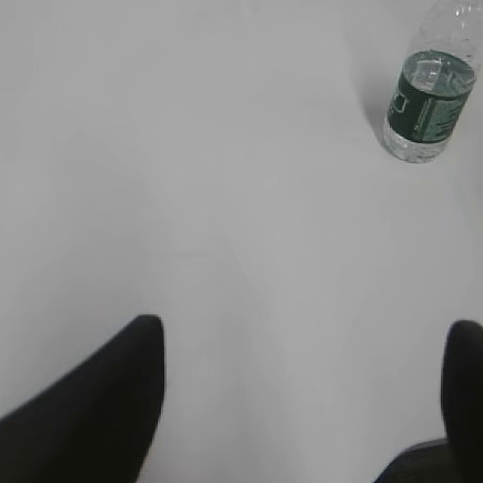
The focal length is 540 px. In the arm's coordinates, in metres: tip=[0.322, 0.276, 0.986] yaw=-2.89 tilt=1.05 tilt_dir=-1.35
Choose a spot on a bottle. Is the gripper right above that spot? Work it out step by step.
Bottle: pixel (449, 47)
Going straight down, the gripper lands: below the picture
Offset right in the picture: about 0.110 m
Offset up in the picture: about 0.288 m
Picture right, in the arm's axes = (cos(yaw), sin(yaw)) = (cos(-2.89), sin(-2.89)) = (-0.969, -0.249)
Picture up, in the arm's axes = (-sin(yaw), cos(yaw)) = (0.249, -0.969)
Move = offset right * picture right + offset up * picture up = 0.110 * (-0.969, -0.249) + 0.288 * (0.249, -0.969) = (-0.035, -0.306) m
Target = tip + move = (0.322, 0.276) + (-0.035, -0.306) = (0.287, -0.030) m
Length of the move = sqrt((-0.035)^2 + (-0.306)^2) = 0.308 m
Lined up (within 0.02 m)? 0.308 >= 0.02, so no
